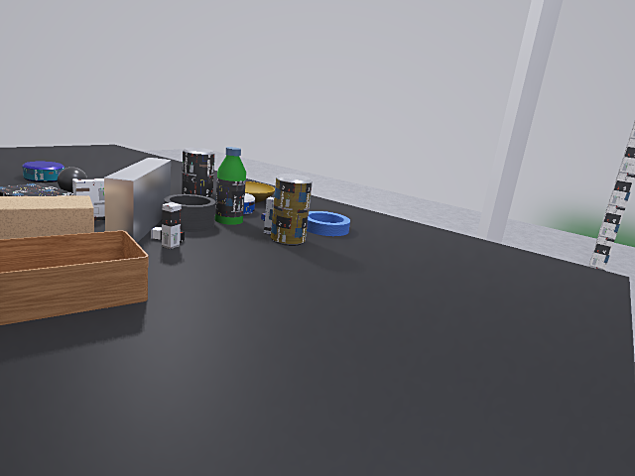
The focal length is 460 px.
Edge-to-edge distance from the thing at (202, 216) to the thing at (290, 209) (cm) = 12
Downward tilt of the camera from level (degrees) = 17
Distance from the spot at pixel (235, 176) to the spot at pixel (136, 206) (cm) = 22
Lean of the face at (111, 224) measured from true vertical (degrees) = 0
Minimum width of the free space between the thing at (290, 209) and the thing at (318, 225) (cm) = 5
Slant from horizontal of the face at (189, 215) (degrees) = 90
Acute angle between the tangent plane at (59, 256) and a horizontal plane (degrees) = 90
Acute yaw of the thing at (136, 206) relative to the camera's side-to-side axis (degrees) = 88
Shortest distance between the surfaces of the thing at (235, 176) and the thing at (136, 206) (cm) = 10
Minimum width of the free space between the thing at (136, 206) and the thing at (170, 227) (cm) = 4
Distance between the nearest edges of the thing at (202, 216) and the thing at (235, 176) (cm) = 1
